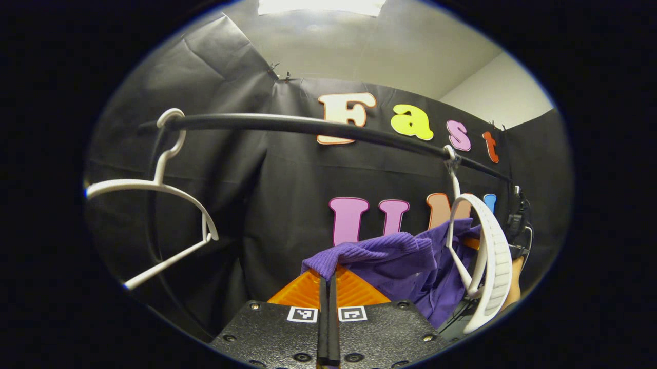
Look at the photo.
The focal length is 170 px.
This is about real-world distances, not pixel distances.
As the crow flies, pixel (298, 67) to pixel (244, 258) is 230.8 cm.
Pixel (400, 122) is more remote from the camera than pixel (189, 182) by 37.9 cm.
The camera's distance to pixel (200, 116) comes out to 10.7 cm.
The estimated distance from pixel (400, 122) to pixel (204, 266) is 98.6 cm.
